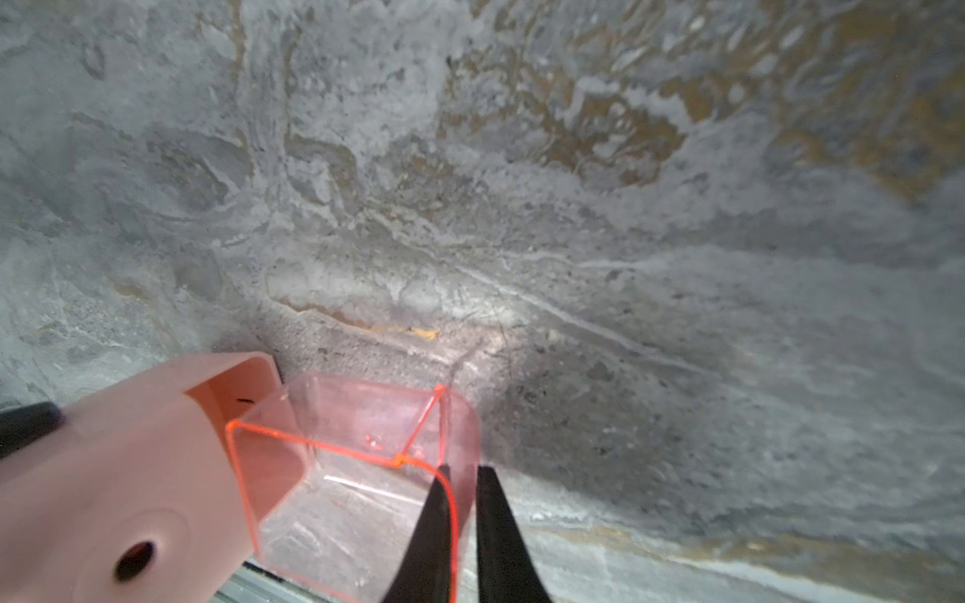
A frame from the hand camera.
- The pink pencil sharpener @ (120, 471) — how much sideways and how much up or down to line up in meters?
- Left by 0.086 metres / up by 0.015 metres
